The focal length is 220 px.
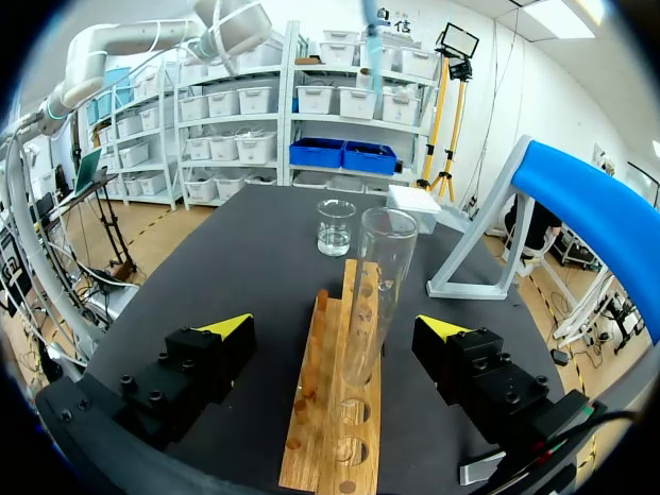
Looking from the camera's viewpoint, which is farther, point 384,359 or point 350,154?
point 350,154

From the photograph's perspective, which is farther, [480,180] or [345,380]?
[480,180]

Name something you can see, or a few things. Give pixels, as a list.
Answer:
- clear glass test tube (376, 294)

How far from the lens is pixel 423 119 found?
172.6cm

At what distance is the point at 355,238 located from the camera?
451 millimetres

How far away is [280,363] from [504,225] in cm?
295.8

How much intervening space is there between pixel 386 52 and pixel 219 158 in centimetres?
169.6

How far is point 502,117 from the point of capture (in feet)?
5.204

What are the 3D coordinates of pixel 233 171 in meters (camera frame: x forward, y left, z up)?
(2.162, 1.048, 0.809)

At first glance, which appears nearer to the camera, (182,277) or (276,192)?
(182,277)

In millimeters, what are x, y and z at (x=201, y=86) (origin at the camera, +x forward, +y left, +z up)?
(1723, 1473, 1790)

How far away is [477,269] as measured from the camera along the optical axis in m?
0.381

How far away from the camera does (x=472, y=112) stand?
1649mm

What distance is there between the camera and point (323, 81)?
5.493 feet

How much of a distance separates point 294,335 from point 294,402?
0.092 metres

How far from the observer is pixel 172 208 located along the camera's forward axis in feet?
6.852

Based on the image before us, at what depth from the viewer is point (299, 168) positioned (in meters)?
1.716

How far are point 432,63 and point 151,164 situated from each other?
3109 millimetres
